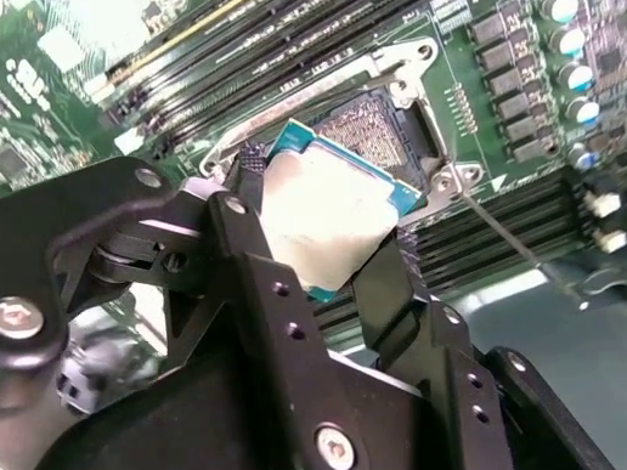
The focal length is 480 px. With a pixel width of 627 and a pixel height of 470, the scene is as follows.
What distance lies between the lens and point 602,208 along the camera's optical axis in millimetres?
196

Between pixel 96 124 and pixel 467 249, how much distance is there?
170mm

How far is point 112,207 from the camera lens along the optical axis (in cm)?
8.7

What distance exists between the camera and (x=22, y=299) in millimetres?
61

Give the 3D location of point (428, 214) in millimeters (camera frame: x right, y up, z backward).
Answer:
(50, 9, -217)

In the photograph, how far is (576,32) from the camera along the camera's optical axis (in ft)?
0.56

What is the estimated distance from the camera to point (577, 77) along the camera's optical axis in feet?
0.58

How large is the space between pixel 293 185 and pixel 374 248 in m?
0.03

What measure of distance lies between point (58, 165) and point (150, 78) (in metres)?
0.06

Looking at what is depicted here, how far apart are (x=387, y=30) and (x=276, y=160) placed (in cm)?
7.4

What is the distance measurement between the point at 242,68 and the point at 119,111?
47 mm

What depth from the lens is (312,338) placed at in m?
0.08

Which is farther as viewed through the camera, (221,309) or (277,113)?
(277,113)

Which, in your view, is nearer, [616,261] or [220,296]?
[220,296]

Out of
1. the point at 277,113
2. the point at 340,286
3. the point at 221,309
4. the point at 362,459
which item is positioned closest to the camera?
the point at 362,459

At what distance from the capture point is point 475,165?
204mm

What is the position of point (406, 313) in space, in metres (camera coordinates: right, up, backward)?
(0.024, -0.021, -0.129)

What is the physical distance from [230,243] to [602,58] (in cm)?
16.4

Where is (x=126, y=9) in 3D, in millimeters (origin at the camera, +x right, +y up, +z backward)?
(-66, 80, -167)

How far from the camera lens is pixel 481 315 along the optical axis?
9.25 inches

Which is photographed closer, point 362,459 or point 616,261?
point 362,459

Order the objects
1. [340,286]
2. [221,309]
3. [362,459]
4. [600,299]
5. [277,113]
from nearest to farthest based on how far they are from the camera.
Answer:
[362,459] → [221,309] → [340,286] → [277,113] → [600,299]

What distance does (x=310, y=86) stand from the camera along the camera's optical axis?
183mm
